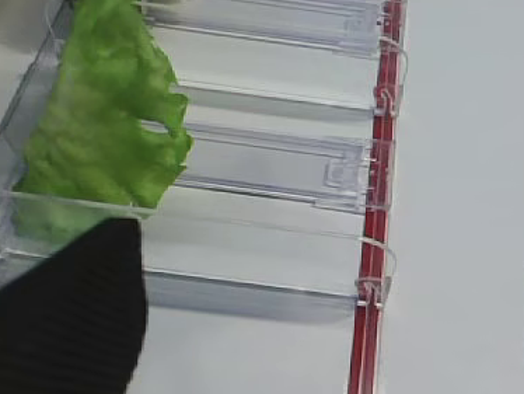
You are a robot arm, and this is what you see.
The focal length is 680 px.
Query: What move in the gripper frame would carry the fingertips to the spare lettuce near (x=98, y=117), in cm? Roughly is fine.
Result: left by 10; down by 3; forward by 15
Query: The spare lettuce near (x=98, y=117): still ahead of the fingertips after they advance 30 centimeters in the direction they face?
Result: no
